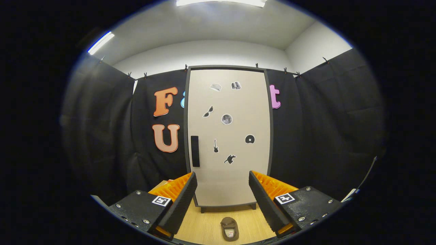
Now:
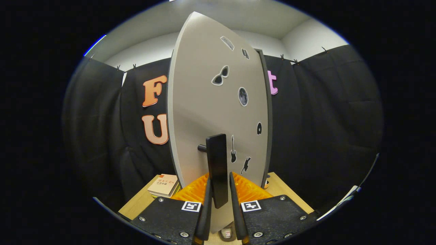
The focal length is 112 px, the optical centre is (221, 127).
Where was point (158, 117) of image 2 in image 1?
[169, 127]
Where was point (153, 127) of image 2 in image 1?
[163, 135]
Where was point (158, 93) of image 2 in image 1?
[169, 104]
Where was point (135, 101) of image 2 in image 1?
[146, 110]
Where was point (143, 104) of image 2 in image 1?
[154, 114]
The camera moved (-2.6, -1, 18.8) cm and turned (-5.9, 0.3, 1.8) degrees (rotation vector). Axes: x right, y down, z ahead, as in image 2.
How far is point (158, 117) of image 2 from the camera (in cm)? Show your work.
Match in image 1: (169, 127)
Lens distortion: too large to triangulate
Depth: about 74.7 cm
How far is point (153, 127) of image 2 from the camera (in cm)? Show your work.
Match in image 1: (163, 135)
Lens distortion: too large to triangulate
Depth: about 75.6 cm
